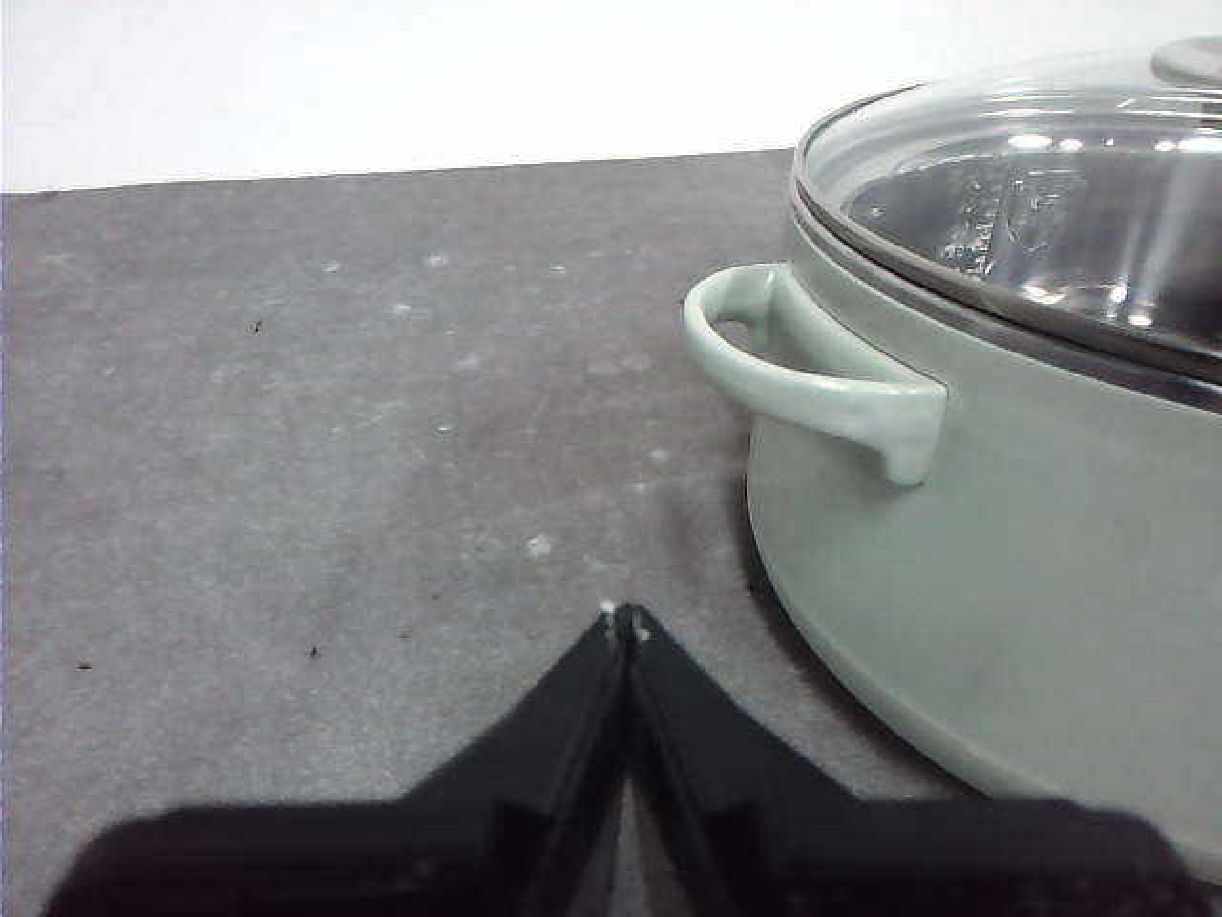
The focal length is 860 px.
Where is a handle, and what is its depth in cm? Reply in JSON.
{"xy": [888, 411], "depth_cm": 17.9}
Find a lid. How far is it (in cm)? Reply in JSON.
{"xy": [1045, 195], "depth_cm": 31.7}
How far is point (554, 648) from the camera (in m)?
0.28
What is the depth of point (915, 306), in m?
0.18
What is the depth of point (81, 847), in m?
0.23
